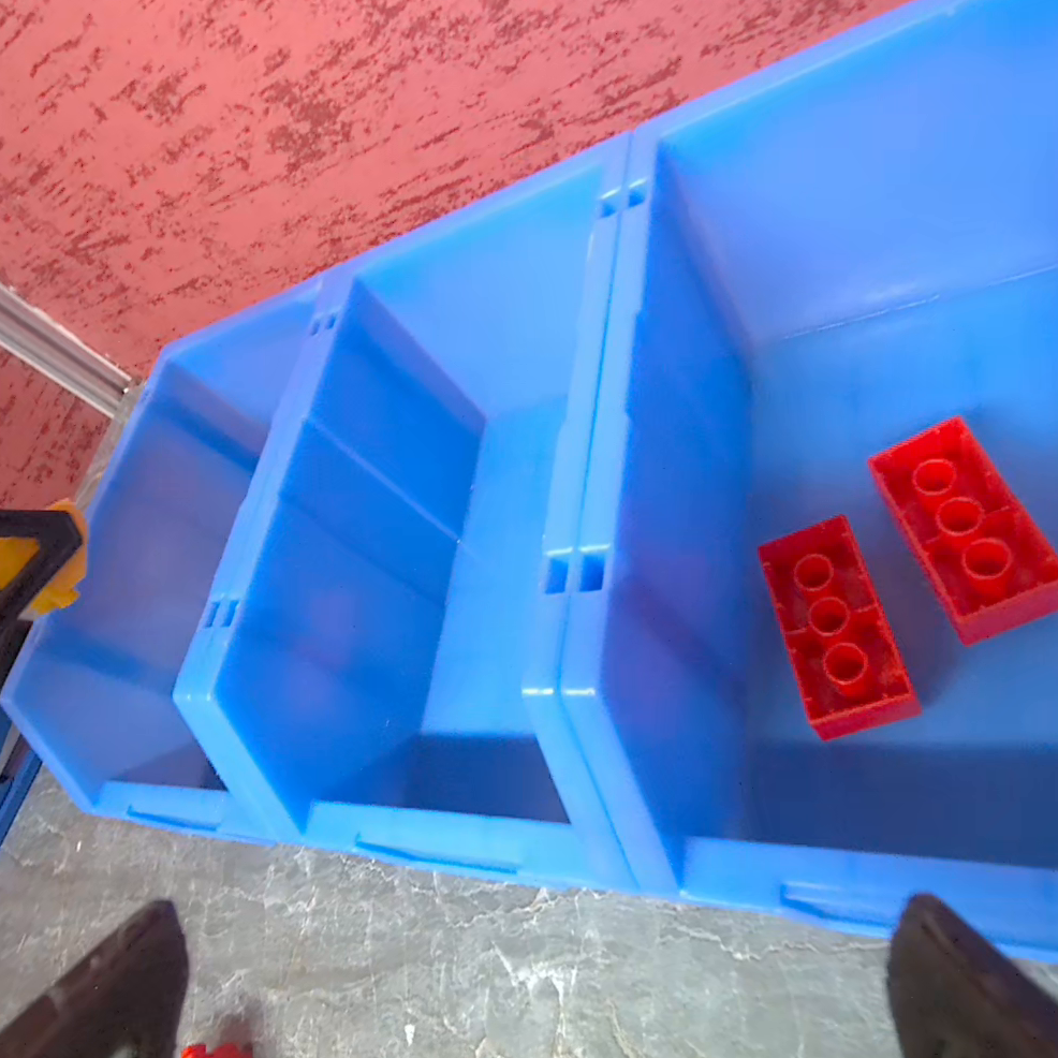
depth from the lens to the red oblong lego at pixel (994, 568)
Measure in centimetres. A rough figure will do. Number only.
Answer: 23
